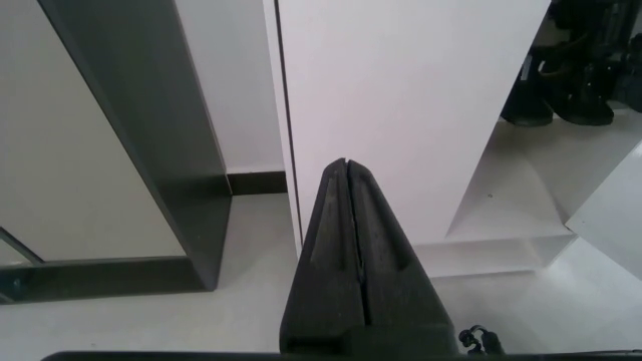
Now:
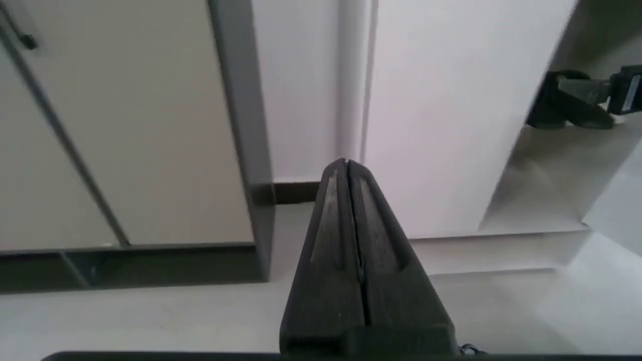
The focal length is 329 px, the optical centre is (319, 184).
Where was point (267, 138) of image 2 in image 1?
[209, 127]
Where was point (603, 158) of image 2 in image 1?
[597, 155]
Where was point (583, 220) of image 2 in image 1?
[567, 223]
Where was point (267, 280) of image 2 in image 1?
[213, 288]
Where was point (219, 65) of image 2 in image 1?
[78, 61]
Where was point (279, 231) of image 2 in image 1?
[232, 228]
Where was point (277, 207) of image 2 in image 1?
[233, 199]
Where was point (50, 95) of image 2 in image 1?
out of view
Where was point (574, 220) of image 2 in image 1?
[557, 222]
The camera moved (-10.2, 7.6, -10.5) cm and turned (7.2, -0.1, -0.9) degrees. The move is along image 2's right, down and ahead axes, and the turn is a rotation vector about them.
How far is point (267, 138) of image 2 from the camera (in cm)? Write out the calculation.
Same point in image 1: (209, 127)
Lens distortion: small
With the camera's turn undone = (209, 127) rotated by (-7.2, 0.1, 0.9) degrees = (212, 167)
Shift in x = 212 - 267 = -55 px
Pixels from centre = 212 - 319 = -107 px
Depth = (focal length × move right - pixels from centre × move ahead) / shift = (329 × (-10.2) - (-107) × (-10.5)) / (-55) = (-3355.8 - 1123.5) / (-55) = -4479.3 / (-55) = 81.4 cm
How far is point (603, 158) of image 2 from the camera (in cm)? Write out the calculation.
Same point in image 1: (597, 155)
Lens distortion: small
With the camera's turn undone = (597, 155) rotated by (-7.2, 0.1, 0.9) degrees = (597, 201)
Shift in y = 201 - 158 = 43 px
Pixels from centre = 201 - 184 = 17 px
Depth = (focal length × move down - pixels from centre × move ahead) / shift = (329 × 7.6 - 17 × (-10.5)) / 43 = (2500.4 - (-178.5)) / 43 = 2678.9 / 43 = 62.3 cm
